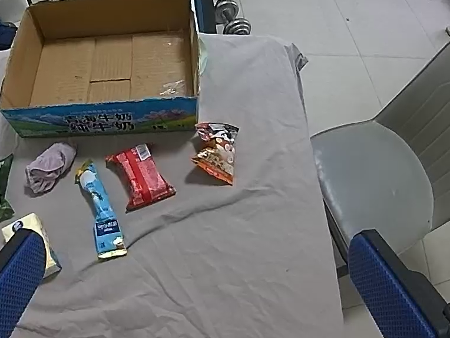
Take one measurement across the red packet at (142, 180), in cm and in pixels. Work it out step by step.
True span ≈ 9.9 cm
Opposite edges: (129, 148), (152, 203)
Span in pixels = √((152 - 129)² + (203 - 148)²) = 60 px
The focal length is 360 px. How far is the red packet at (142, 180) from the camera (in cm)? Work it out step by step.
Distance from the camera = focal length × true span / span in pixels = 360 × 9.9 / 60 = 59.4 cm
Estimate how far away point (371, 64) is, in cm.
169.1
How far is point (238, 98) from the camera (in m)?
0.67
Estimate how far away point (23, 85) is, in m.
0.61
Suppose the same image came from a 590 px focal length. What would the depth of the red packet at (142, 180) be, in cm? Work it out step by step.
Distance from the camera = focal length × true span / span in pixels = 590 × 9.9 / 60 = 97.3 cm
